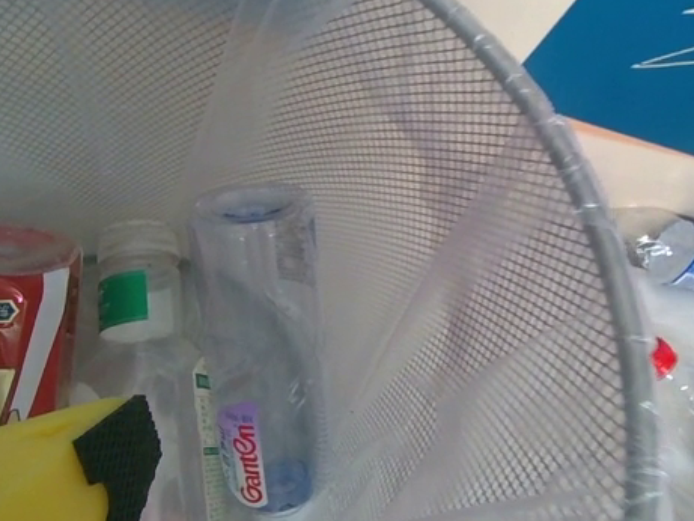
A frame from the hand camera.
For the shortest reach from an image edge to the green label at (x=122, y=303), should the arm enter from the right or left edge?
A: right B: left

B

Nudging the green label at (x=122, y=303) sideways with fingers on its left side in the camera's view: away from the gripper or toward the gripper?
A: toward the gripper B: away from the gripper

A

